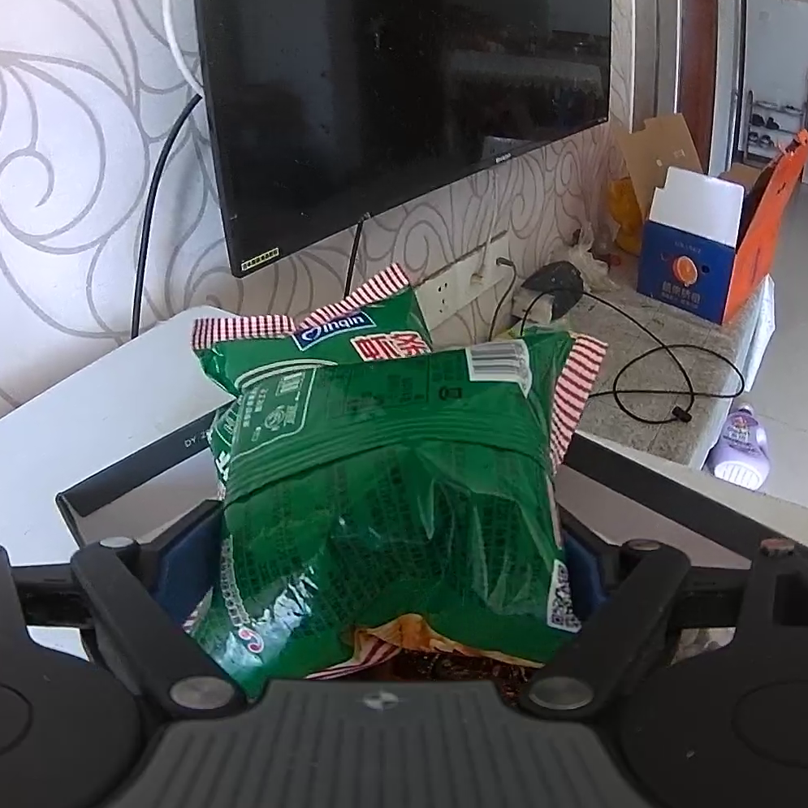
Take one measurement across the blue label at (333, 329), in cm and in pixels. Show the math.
Real size ≈ 3.2 cm
Endpoints: (295, 342), (369, 317)
Size in the image = √((369 − 295)² + (342 − 317)²) = 78 px
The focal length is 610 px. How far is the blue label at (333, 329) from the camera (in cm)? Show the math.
Depth = focal length × real size / size in the image = 610 × 3.2 / 78 = 25.0 cm
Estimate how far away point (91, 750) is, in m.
0.05
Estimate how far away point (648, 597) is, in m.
0.08
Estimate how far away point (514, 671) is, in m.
0.11
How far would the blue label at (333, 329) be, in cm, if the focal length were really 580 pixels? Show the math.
Depth = focal length × real size / size in the image = 580 × 3.2 / 78 = 23.8 cm
